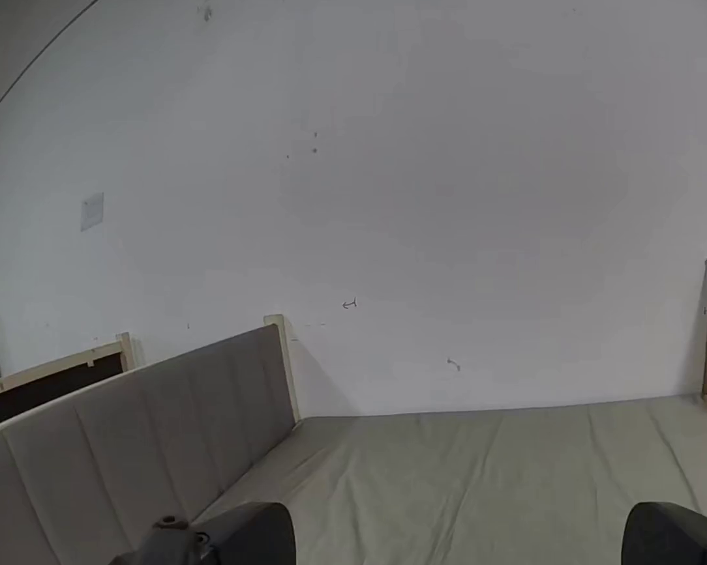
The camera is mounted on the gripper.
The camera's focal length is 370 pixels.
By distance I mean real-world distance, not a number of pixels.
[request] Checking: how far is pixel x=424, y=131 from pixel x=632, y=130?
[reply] 68.6 centimeters
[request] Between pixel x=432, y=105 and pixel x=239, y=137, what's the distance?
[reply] 71.6 centimeters
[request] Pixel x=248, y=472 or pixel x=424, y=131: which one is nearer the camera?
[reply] pixel x=248, y=472
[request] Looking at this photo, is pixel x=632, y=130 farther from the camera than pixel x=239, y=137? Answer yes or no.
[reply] no
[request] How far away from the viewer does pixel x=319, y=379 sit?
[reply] 128.5 centimeters
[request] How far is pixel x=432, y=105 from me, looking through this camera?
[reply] 112.4 centimeters
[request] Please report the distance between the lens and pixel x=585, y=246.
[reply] 99.3 centimeters
